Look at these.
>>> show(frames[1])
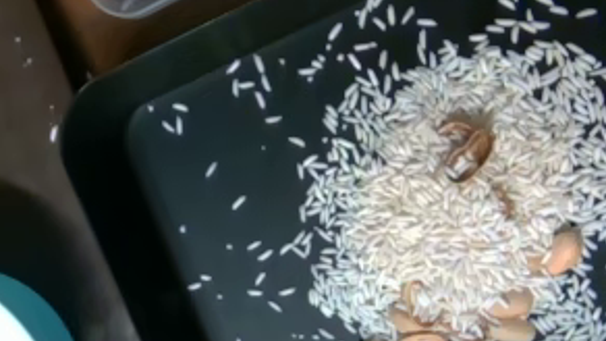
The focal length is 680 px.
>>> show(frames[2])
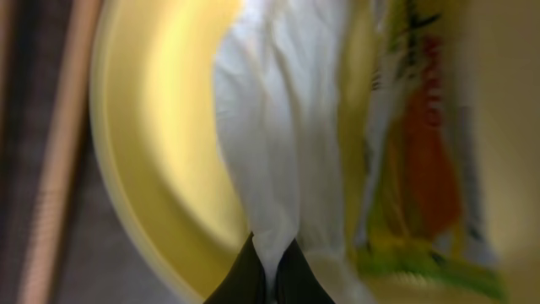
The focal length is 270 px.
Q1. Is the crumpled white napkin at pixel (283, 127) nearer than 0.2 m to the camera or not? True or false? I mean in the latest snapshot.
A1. true

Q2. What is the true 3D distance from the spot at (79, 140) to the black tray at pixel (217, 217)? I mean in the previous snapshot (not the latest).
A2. 0.062 m

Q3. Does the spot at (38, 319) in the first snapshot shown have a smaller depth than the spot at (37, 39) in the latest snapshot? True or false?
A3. false

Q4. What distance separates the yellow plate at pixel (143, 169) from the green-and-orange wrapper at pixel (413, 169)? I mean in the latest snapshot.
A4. 0.103 m

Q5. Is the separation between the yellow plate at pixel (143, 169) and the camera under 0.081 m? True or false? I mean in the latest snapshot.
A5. false

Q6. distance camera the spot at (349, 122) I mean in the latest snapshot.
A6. 0.111 m

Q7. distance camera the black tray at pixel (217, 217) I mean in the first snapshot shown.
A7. 0.270 m

